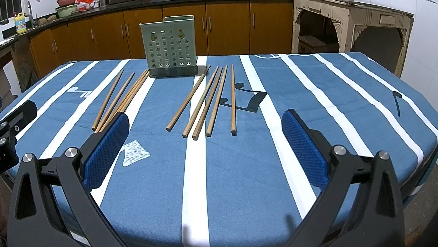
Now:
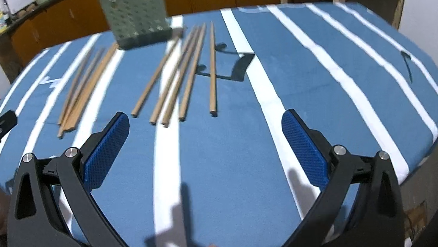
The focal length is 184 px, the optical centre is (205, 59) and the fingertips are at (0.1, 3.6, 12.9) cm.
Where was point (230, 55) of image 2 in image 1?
[247, 92]
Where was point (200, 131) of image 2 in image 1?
[222, 145]
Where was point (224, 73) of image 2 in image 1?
[241, 105]
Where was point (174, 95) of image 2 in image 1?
[202, 117]
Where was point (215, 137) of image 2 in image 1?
[233, 150]
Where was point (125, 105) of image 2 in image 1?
[158, 121]
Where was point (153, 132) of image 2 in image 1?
[185, 143]
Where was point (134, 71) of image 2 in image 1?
[165, 96]
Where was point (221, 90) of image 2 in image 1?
[239, 118]
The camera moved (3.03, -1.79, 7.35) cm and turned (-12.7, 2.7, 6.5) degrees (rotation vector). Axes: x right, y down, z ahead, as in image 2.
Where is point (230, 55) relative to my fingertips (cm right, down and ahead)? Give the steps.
Same point in image 1: (247, 92)
Lens distortion: small
Corrected for the turn = (247, 92) rotated by (12.7, -2.7, -6.5) degrees = (239, 46)
Shift in x = 239 - 230 = 9 px, too small to triangulate
Estimated depth ≈ 31.9 cm
Right of the camera ≈ 4.2 cm
Down from the camera ≈ -0.6 cm
Offset = (right, down, depth) - fingertips = (4.2, -0.6, 31.9) - (0.1, 3.6, 12.9) = (4.1, -4.2, 19.0) cm
Would the fingertips close on that exact spot? no
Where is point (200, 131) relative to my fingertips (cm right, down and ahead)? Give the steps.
Same point in image 1: (222, 145)
Lens distortion: too large to triangulate
Estimated depth ≈ 20.3 cm
Right of the camera ≈ -0.6 cm
Down from the camera ≈ 8.3 cm
Offset = (right, down, depth) - fingertips = (-0.6, 8.3, 20.3) - (0.1, 3.6, 12.9) = (-0.7, 4.7, 7.4) cm
Would the fingertips close on that exact spot? no
